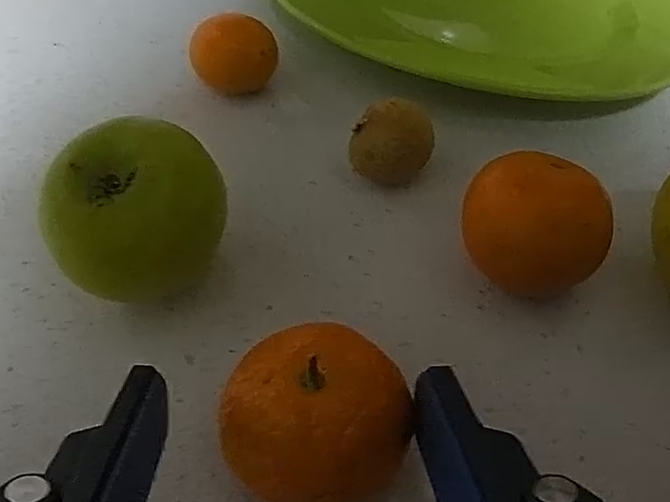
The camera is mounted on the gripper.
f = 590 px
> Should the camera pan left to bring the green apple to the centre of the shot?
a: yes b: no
a
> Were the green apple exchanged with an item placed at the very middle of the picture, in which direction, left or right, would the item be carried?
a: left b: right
a
